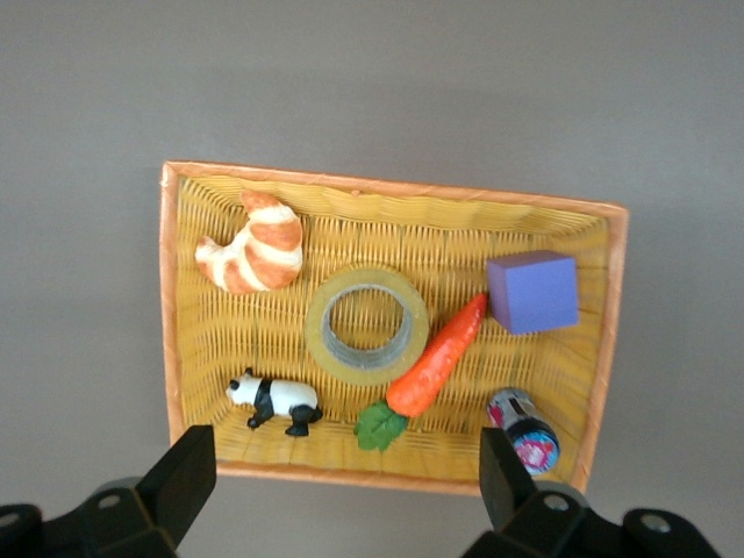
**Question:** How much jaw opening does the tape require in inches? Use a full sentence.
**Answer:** Width-wise, the tape comes in at 4.4 inches.

